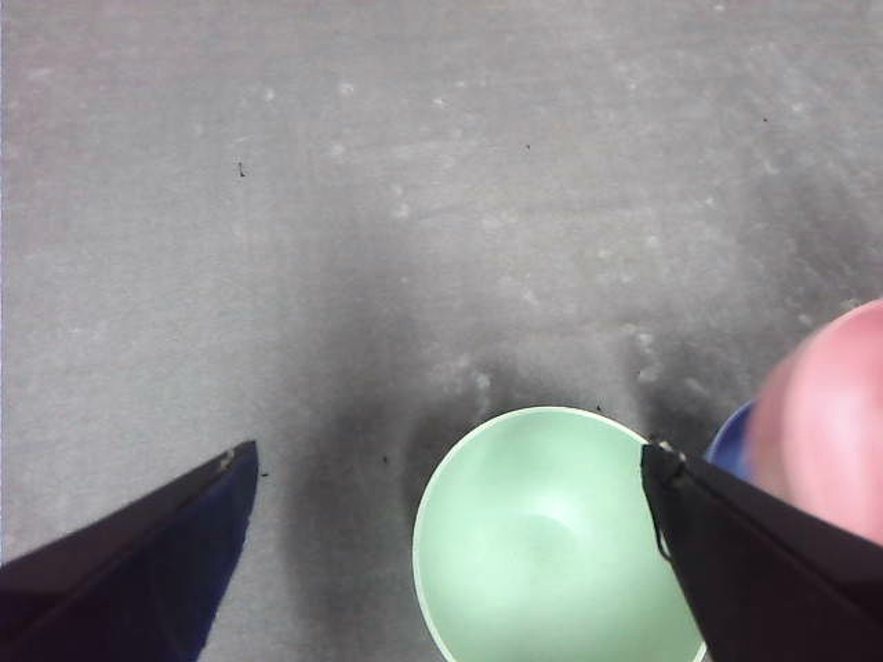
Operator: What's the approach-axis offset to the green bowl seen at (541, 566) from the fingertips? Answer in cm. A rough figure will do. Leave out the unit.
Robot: 18
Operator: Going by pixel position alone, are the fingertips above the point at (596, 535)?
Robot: yes
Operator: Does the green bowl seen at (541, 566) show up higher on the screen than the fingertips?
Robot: no
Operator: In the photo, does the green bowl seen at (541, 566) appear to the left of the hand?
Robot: no
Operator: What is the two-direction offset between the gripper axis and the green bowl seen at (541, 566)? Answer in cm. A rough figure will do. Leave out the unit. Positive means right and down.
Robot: (5, 18)
